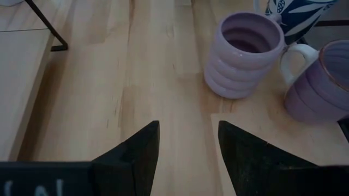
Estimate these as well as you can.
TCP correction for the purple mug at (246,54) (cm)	right by 7.0, then up by 3.5
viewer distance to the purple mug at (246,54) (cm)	20.2
